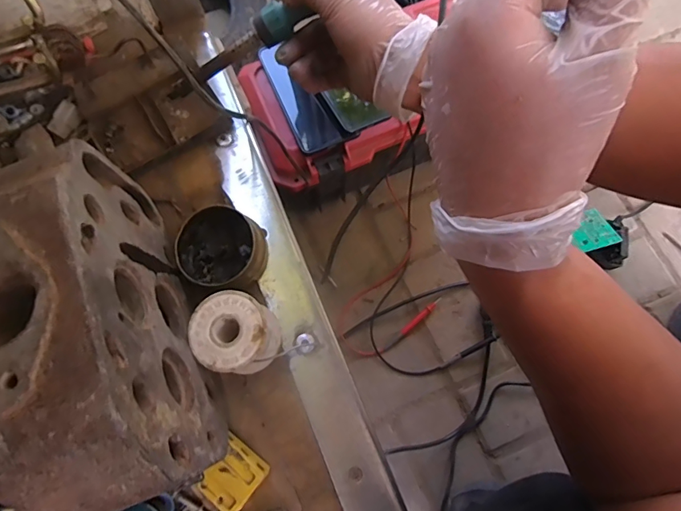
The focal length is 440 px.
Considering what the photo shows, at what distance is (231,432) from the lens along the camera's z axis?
1.068ft

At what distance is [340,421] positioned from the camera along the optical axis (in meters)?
0.334

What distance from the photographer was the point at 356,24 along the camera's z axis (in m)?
0.300

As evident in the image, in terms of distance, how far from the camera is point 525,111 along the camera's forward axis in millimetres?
152

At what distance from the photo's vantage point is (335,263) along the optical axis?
0.682m

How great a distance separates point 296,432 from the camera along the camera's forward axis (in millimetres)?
329

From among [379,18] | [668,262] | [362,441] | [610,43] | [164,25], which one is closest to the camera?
[610,43]

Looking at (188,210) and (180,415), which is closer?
(180,415)

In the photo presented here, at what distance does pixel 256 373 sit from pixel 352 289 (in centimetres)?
35.9

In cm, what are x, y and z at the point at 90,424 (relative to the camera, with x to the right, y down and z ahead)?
(-10.6, 7.1, 18.4)

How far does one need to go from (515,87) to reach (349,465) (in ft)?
0.915

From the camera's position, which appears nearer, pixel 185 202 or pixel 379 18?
pixel 379 18

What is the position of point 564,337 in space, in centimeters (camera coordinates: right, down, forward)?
(10.0, 3.7, 19.7)

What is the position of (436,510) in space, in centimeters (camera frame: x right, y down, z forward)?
(13.0, 34.4, 59.4)

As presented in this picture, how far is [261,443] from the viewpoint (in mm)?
327

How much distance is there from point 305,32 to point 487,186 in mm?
257

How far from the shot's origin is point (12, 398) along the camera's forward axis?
0.188 meters

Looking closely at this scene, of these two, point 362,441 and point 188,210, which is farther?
point 188,210

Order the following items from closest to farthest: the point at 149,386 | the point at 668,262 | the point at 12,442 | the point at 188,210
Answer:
1. the point at 12,442
2. the point at 149,386
3. the point at 188,210
4. the point at 668,262

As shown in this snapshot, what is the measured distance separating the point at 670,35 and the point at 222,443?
3.335 feet

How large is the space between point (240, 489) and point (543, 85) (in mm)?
302

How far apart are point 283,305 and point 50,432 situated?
0.632ft

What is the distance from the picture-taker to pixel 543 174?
0.159 meters
